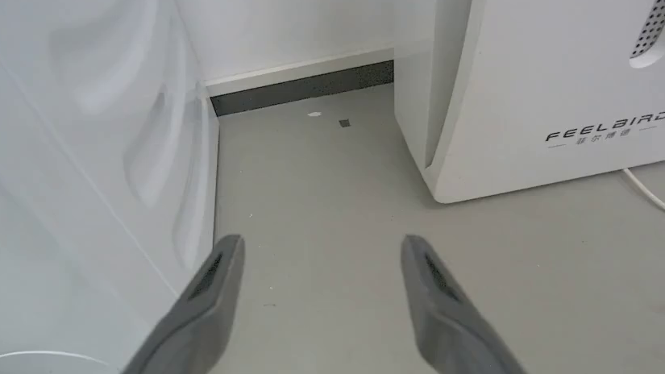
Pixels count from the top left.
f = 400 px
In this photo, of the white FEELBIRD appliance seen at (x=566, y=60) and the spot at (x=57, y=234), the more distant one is the white FEELBIRD appliance seen at (x=566, y=60).
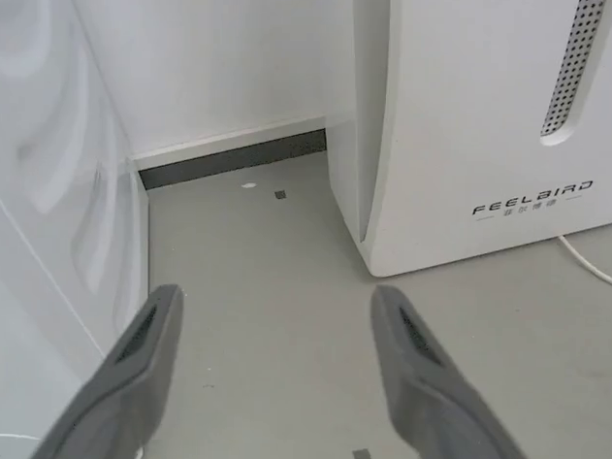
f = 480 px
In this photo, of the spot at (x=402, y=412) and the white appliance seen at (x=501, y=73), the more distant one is the white appliance seen at (x=501, y=73).
